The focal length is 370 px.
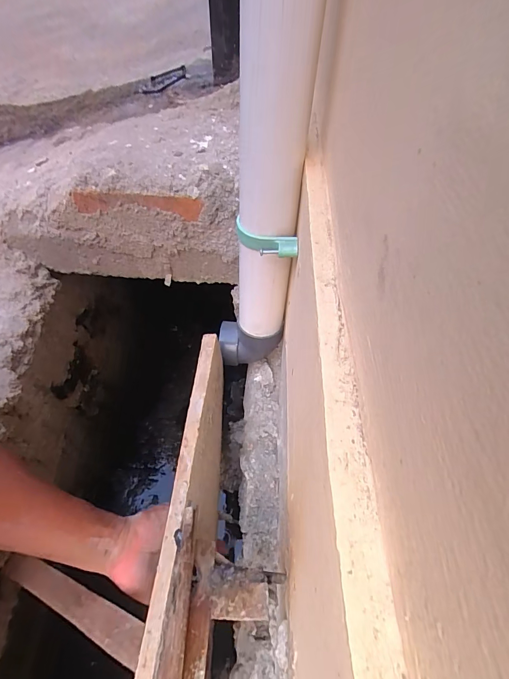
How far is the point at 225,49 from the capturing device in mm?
558

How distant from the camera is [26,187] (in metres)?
0.515

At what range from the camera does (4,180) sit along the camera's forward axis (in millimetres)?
548

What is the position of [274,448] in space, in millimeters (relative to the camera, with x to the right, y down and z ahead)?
(25, 137, 461)

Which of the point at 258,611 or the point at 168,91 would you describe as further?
the point at 168,91

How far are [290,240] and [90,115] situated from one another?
525 mm

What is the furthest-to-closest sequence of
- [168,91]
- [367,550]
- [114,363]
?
[114,363]
[168,91]
[367,550]

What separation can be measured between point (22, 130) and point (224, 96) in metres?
0.416

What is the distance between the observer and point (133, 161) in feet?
1.552

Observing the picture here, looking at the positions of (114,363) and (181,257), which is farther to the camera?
(114,363)

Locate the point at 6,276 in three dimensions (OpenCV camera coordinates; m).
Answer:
(-0.369, -0.094, 0.544)

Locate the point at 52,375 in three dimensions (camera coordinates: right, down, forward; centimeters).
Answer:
(-31.8, 5.7, 57.6)

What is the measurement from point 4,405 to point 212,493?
0.947 ft

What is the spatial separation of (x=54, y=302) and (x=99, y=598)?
0.412m

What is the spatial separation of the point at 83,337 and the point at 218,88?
0.477 metres

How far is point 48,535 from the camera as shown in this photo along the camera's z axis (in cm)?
35.8

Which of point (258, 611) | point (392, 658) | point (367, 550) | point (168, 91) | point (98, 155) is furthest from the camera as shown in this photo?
point (168, 91)

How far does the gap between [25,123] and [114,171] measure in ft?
1.311

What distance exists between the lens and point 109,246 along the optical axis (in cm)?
51.7

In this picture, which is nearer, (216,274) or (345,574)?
(345,574)

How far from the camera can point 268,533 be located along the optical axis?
1.297 feet

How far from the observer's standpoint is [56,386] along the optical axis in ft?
1.953

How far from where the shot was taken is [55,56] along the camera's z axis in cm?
82.5
